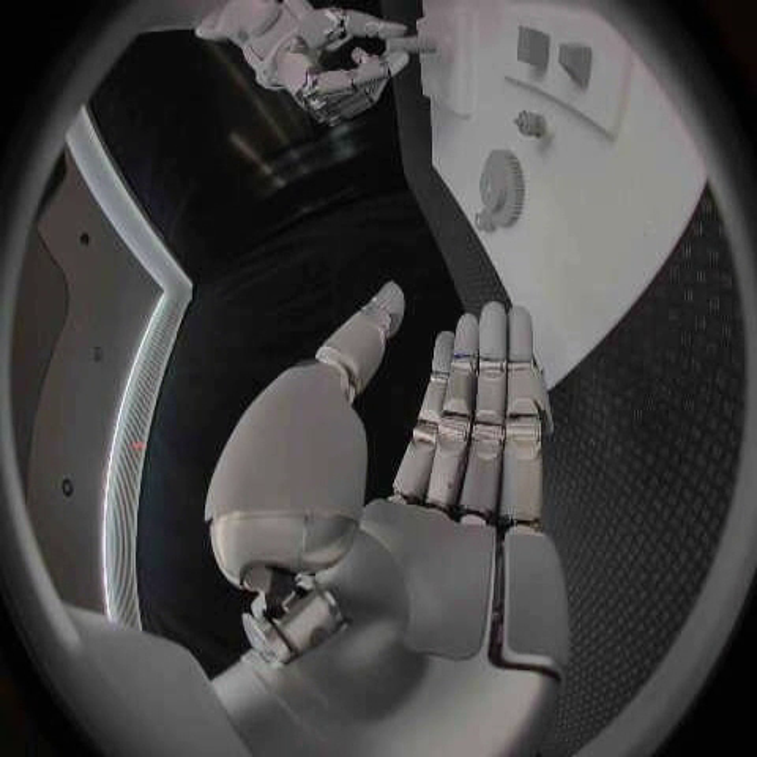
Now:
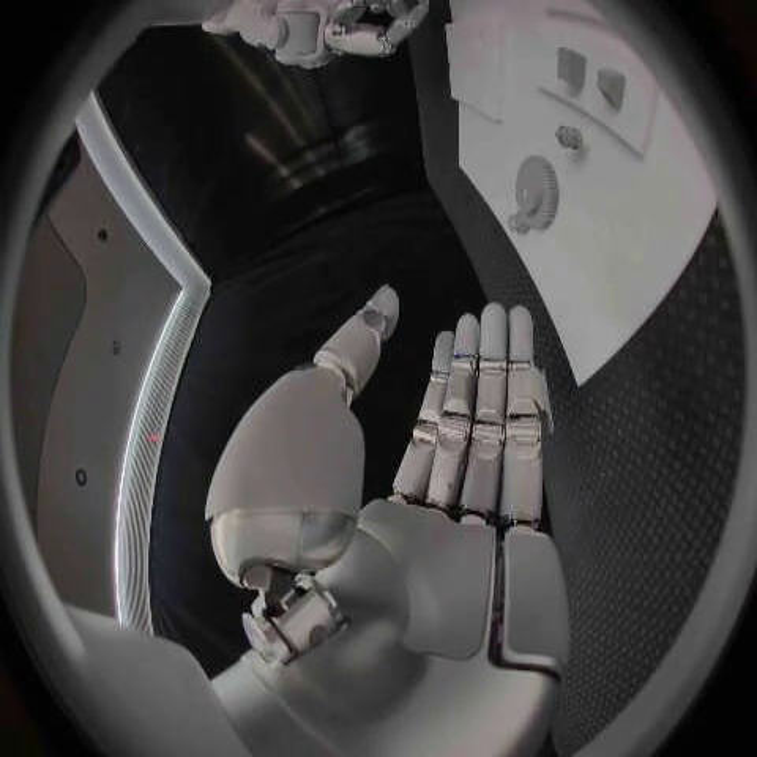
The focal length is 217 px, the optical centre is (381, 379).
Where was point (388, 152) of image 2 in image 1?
[370, 151]
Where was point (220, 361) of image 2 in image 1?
[202, 365]
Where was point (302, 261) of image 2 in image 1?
[283, 262]
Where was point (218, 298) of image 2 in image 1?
[200, 301]
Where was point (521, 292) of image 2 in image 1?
[491, 292]
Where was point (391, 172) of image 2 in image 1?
[374, 172]
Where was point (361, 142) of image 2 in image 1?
[344, 142]
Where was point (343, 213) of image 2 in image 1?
[325, 214]
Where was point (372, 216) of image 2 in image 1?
[355, 216]
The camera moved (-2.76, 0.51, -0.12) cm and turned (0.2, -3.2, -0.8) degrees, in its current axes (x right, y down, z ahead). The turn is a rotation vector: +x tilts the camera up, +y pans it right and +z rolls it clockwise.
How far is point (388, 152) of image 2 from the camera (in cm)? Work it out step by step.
In image 1: (370, 151)
Lens distortion: small
Corrected for the turn = (370, 151) rotated by (-0.2, 3.2, 0.8) degrees = (385, 153)
Shift in x = 385 − 388 = -3 px, too small to triangulate
Depth ≈ 82.5 cm
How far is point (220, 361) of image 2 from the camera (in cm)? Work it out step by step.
In image 1: (202, 365)
Lens distortion: too large to triangulate
Depth ≈ 100.6 cm
